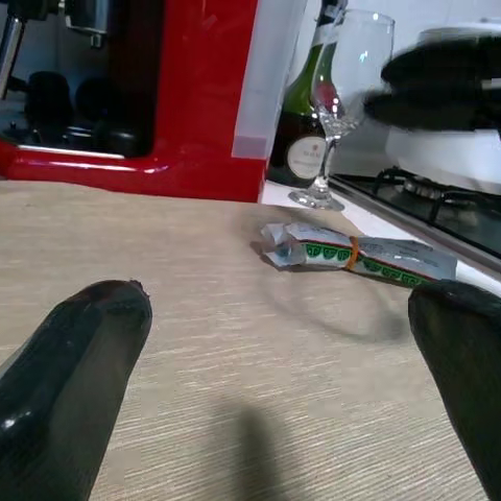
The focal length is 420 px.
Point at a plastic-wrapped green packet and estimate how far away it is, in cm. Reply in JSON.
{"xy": [409, 263], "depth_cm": 29.4}
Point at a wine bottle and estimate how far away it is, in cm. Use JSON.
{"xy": [295, 161], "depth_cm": 52.4}
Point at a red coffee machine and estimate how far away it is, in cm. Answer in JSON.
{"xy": [184, 124], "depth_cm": 33.6}
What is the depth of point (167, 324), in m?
0.202
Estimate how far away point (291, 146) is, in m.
0.520
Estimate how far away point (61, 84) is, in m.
0.455
